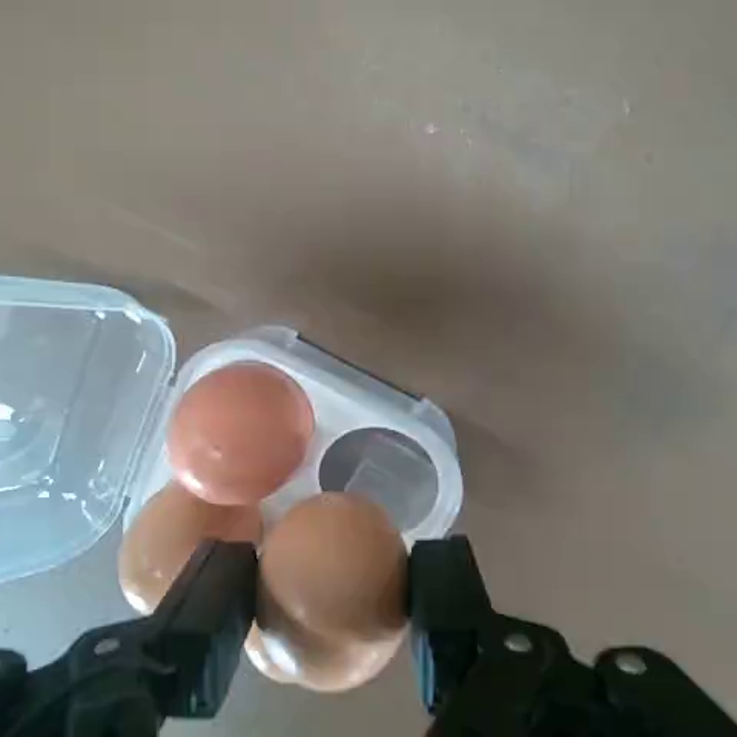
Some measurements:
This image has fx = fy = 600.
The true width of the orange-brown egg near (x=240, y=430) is 40 mm.
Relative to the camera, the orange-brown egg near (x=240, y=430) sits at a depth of 175 mm.
